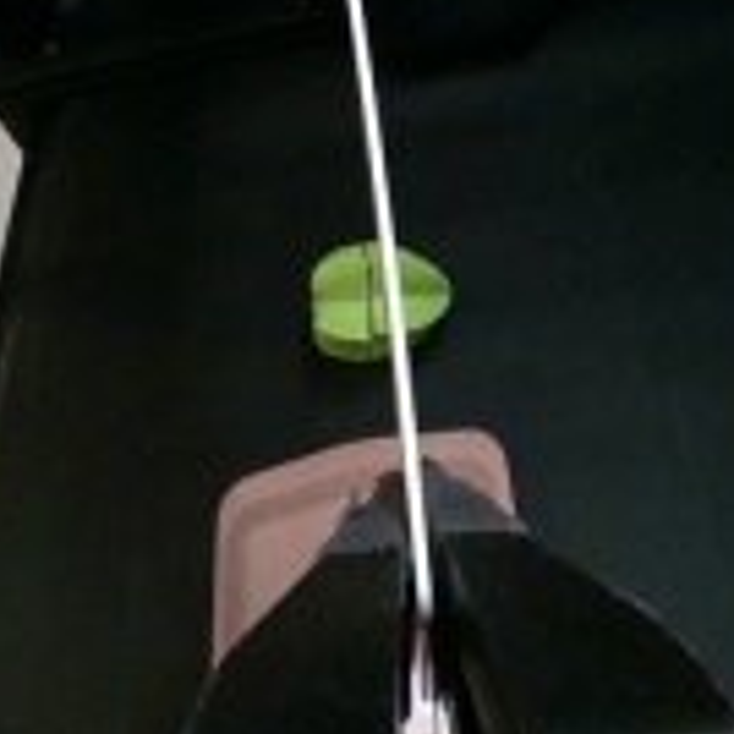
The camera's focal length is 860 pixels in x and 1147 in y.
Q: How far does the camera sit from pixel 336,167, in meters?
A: Estimated at 0.565 meters.
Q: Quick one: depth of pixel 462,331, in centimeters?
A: Around 47.7 centimeters.
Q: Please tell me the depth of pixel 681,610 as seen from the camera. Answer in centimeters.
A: Depth: 37.8 centimeters.
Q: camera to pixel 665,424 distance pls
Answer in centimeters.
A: The camera is 42.7 centimeters from pixel 665,424.
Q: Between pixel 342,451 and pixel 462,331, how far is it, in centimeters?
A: Around 8.6 centimeters.
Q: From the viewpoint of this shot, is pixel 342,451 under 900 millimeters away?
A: yes
